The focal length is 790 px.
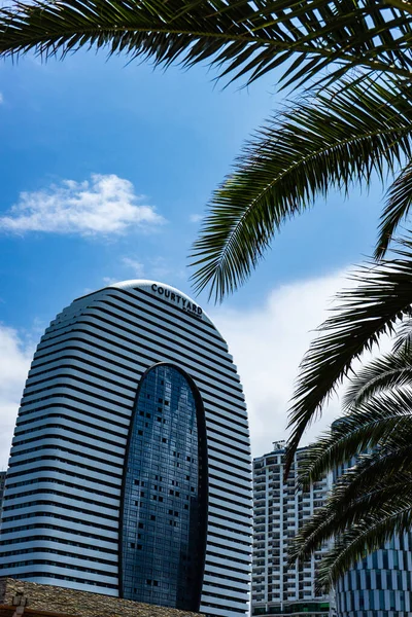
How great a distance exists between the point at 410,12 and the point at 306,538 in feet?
35.5

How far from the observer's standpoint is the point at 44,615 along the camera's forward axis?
1463 centimetres

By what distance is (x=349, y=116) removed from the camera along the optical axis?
17.6 feet

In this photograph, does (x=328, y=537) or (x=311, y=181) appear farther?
(x=328, y=537)

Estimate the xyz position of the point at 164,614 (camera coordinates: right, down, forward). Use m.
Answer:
(-0.99, 7.28, 18.80)

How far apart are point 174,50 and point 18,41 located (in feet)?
2.79

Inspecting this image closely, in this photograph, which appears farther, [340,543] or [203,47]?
[340,543]

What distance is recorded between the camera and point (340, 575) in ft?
45.7

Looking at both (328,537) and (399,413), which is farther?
(328,537)

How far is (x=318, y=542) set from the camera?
1270 cm

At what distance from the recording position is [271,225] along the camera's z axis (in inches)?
230

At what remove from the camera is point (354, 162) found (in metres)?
5.55

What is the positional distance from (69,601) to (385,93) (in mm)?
13049

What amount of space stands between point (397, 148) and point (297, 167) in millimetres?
701

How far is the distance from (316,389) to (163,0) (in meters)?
2.49

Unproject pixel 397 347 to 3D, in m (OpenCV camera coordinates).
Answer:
(2.01, 0.41, 8.34)

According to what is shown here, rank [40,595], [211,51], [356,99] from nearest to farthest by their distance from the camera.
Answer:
[211,51], [356,99], [40,595]

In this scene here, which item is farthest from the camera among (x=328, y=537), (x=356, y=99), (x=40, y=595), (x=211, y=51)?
(x=40, y=595)

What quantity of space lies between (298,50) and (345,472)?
9133mm

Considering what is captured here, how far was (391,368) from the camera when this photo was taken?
1065 centimetres

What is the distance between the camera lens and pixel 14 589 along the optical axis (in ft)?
46.6

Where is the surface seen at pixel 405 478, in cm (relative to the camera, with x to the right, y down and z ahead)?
(275, 236, 1094)

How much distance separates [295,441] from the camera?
502 cm
